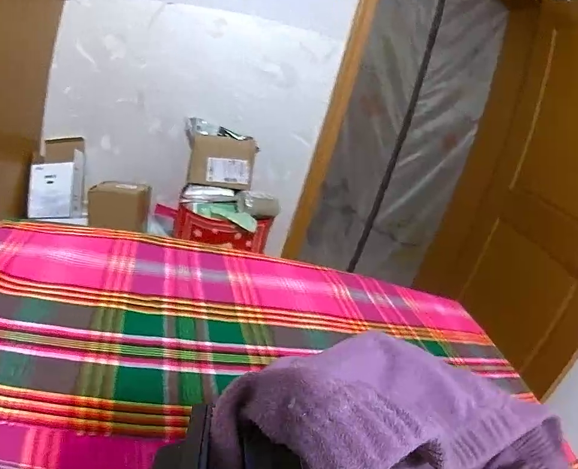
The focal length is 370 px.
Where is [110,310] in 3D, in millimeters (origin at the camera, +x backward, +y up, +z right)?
(-307, -66, -164)

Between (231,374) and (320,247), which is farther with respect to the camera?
(320,247)

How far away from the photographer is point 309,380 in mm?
93

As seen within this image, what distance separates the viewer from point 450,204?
5.890ft

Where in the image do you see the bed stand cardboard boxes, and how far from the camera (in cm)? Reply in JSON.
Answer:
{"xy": [221, 163], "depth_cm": 111.9}

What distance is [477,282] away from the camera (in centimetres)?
142.4

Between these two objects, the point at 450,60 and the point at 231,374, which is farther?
the point at 450,60

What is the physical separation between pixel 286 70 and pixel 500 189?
0.997 meters

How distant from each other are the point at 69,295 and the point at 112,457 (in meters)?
0.183

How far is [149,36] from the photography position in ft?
3.382

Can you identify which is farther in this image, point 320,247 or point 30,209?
point 320,247

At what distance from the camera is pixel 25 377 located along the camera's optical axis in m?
0.201

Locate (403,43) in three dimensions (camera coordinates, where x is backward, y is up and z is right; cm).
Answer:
(-144.8, 87.5, 52.9)

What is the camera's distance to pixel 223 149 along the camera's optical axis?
1118mm

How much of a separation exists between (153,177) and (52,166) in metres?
0.352

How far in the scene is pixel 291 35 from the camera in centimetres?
112.5

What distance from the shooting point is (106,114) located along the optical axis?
109.9cm

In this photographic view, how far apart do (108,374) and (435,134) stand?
1.746 meters
